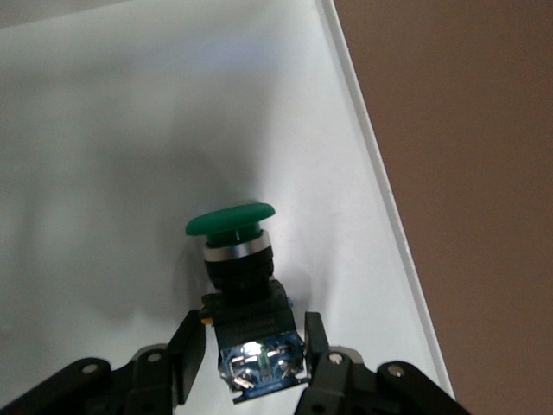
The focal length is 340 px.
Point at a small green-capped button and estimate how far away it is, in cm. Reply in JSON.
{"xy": [227, 226], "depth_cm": 14.0}
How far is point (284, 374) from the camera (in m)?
0.14
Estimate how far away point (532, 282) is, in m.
0.22
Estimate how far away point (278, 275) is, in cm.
17.0
